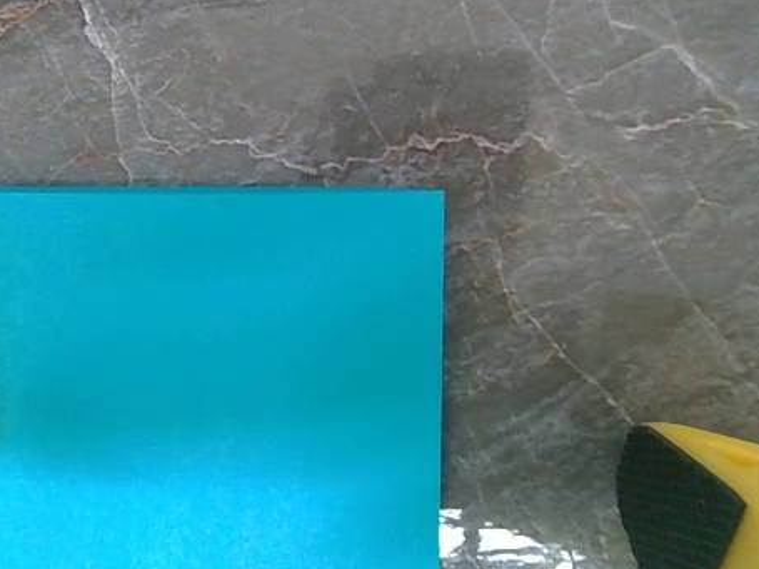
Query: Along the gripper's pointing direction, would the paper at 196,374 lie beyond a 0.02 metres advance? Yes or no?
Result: no
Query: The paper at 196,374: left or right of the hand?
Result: left
